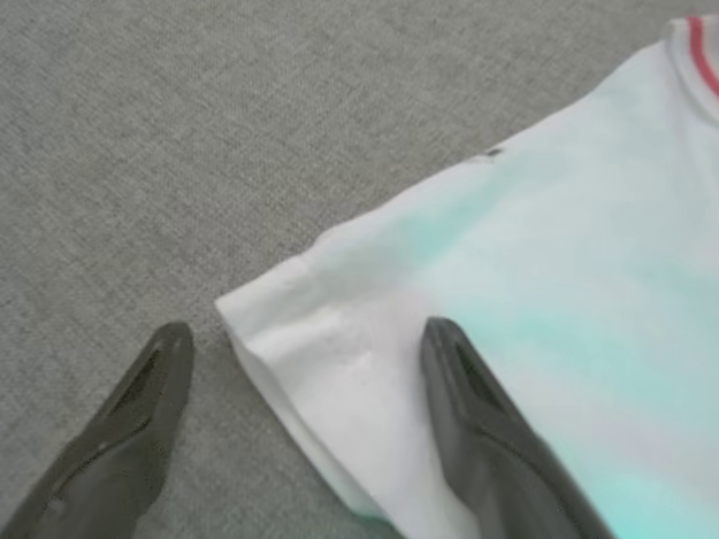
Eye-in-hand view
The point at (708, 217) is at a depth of 0.118 m.
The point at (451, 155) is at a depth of 0.128 m.
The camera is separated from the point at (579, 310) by 0.107 m.
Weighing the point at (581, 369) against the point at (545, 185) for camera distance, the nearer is the point at (581, 369).
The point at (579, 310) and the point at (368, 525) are 0.054 m apart.
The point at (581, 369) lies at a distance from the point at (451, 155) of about 0.053 m.
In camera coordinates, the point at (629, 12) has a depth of 0.160 m.
